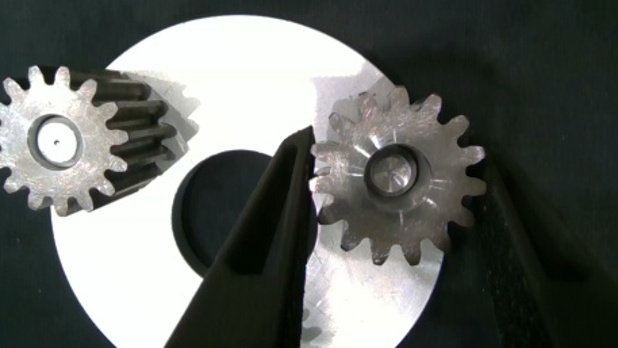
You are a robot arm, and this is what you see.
In this photo, of the point at x=492, y=19 and the larger gear located at x=396, y=174, the more distant one is the point at x=492, y=19.
Of the point at x=419, y=215 and the point at x=271, y=26, the lower depth value goes to the point at x=419, y=215.
The range from the camera to the point at x=165, y=138 is 142 millimetres.
The depth of the point at x=52, y=39 is 154 millimetres.
The photo places the point at x=522, y=202 at a depth of 90 millimetres.
The camera's distance to the point at x=524, y=268 comes out to 76 millimetres.
The 3D distance between the larger gear located at x=396, y=174 and the point at x=492, y=19 comes to 65 millimetres.
